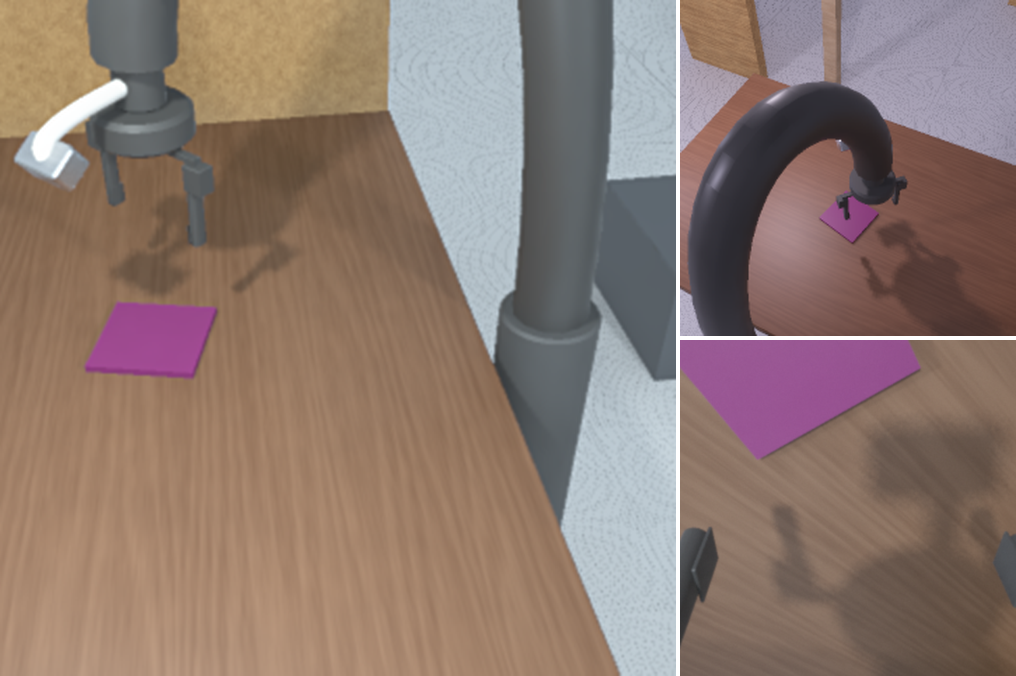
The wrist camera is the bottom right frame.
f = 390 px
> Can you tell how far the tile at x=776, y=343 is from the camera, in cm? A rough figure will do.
Roughly 17 centimetres.
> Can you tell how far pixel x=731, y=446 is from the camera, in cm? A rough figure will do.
Roughly 20 centimetres.
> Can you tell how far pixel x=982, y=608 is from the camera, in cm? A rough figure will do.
Roughly 31 centimetres.
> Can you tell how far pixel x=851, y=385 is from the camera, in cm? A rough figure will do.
Roughly 18 centimetres.
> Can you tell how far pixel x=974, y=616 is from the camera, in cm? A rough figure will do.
Roughly 31 centimetres.
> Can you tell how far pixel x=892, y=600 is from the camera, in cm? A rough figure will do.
Roughly 29 centimetres.
